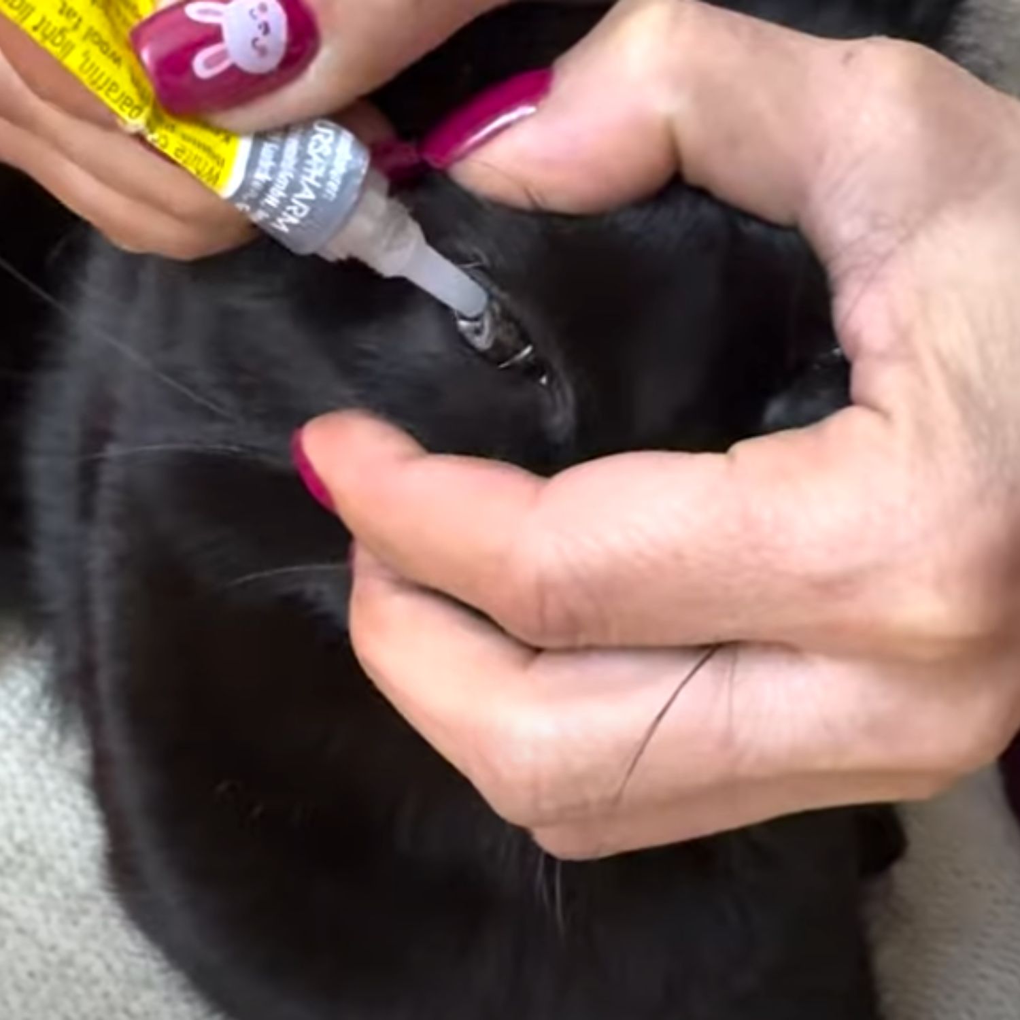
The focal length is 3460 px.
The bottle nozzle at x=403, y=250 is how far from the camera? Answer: 14.9 inches
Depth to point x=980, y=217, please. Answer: 14.5 inches
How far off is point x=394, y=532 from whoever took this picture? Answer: 14.7 inches
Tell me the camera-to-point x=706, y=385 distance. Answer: 15.3 inches
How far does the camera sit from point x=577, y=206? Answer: 14.7 inches
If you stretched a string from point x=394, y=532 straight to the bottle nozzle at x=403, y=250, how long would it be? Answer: 1.2 inches
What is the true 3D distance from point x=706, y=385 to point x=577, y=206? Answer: 1.1 inches
